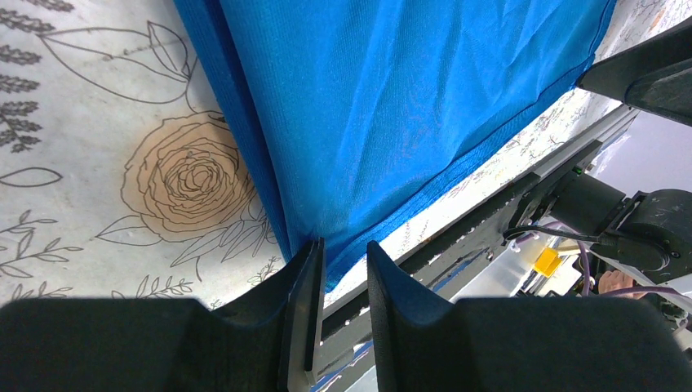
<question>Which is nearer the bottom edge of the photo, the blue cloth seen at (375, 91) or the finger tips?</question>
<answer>the finger tips</answer>
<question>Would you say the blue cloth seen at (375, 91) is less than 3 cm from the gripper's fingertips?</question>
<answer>no</answer>
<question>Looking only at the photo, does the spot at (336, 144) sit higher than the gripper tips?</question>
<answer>yes</answer>
